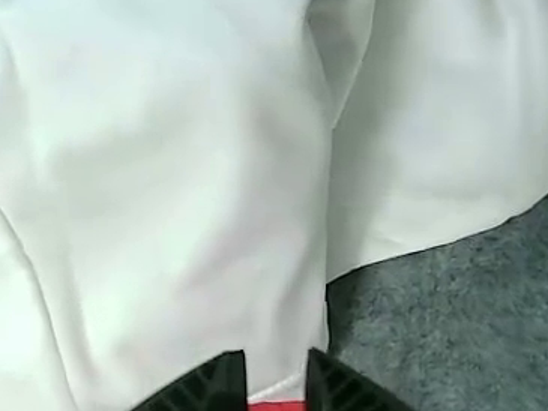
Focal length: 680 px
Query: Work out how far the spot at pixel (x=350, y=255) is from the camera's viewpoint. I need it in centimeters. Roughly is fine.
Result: 27 cm
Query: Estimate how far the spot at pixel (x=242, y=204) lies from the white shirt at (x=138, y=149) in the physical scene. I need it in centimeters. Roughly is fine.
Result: 4 cm
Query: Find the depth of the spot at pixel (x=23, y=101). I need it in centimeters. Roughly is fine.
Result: 21 cm
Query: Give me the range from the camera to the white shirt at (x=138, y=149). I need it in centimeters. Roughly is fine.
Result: 21 cm
